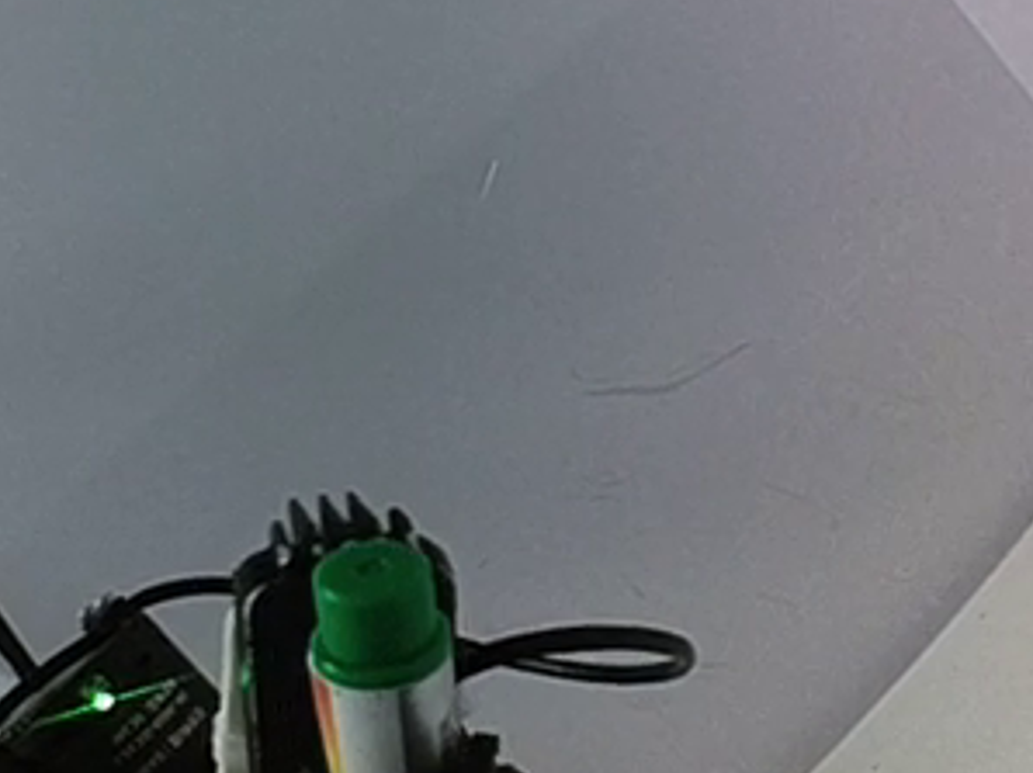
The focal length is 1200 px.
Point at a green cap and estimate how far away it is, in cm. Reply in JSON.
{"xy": [379, 629], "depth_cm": 8.2}
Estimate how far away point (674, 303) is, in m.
0.80
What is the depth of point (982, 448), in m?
0.80
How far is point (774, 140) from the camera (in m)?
0.83
